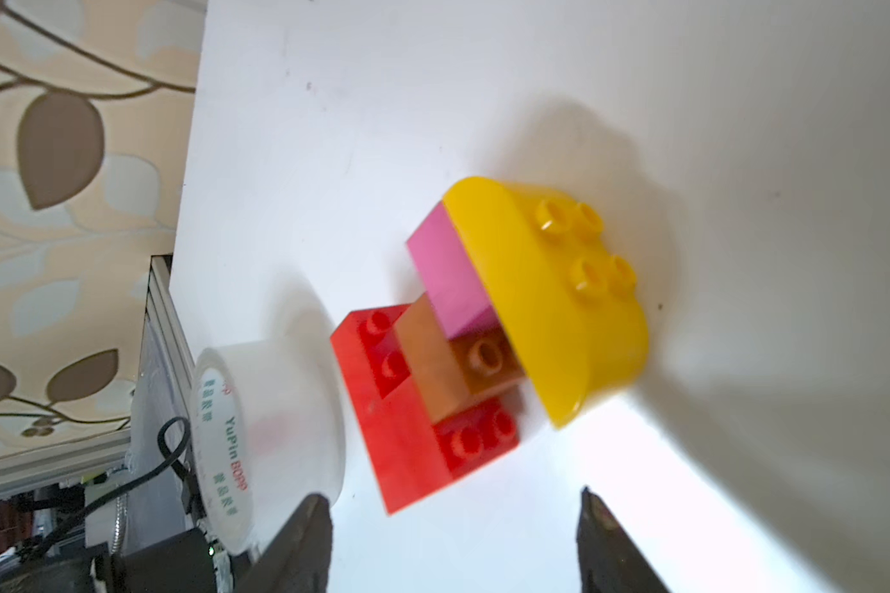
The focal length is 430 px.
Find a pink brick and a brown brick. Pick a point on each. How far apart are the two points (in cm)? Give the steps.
Pink brick: at (450, 275), depth: about 10.9 cm
Brown brick: at (453, 368), depth: about 11.2 cm
Difference in the image plane: about 2.3 cm
Depth difference = 11.2 - 10.9 = 0.3 cm
Distance = sqrt(difference in the image plane^2 + depth difference^2) = sqrt(2.3^2 + 0.3^2) = 2.3 cm
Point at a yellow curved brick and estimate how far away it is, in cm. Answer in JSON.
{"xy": [553, 301], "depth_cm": 9.1}
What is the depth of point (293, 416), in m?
0.204
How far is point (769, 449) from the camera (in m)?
0.090
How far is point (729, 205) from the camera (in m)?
0.092
